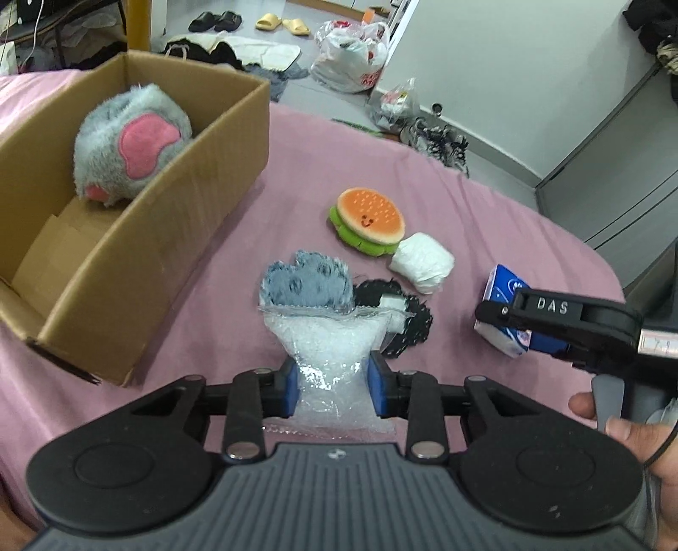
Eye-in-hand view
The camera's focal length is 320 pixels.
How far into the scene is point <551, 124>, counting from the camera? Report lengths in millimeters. Its depth is about 968 mm.
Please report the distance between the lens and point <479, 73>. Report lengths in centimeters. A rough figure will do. About 90 cm.
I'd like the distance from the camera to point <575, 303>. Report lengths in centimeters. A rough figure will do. Estimated at 13 cm.
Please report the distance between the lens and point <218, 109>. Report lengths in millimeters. The camera is 191 mm from point <218, 109>.
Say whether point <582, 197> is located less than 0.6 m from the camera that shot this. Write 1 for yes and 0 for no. 0
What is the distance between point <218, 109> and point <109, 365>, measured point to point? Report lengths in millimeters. It's about 181 mm.
